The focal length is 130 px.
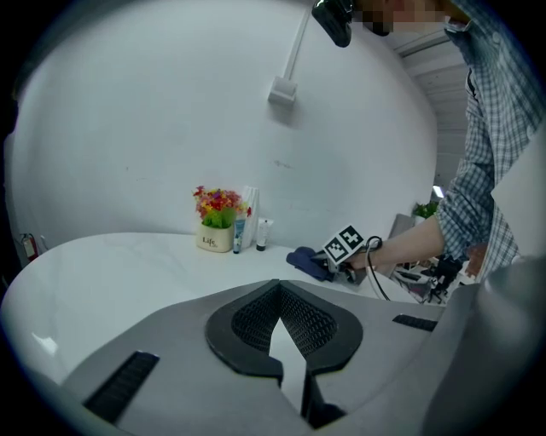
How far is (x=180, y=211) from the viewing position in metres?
0.399

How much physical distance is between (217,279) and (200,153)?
1.272 ft

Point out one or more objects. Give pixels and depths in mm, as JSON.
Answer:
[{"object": "cloth", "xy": [307, 261], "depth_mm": 398}]

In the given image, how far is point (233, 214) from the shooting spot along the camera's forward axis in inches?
14.53

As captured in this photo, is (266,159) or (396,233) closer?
(266,159)

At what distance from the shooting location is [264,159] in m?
0.428

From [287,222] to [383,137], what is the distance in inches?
28.99

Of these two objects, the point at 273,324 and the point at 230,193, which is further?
the point at 230,193

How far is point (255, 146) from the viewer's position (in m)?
0.406

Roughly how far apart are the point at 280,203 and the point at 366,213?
52.1cm

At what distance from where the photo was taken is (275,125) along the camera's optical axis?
399 mm

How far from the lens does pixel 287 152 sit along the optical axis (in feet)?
1.446

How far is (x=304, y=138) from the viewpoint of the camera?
439 millimetres

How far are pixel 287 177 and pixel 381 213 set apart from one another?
0.688m

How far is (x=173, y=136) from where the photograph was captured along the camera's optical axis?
0.318 metres

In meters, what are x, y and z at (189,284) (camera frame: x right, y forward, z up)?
(-0.189, 0.233, -0.147)

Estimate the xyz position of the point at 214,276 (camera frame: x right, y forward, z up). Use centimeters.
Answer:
(-15.0, 28.2, -14.3)

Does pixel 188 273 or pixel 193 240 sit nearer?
pixel 188 273
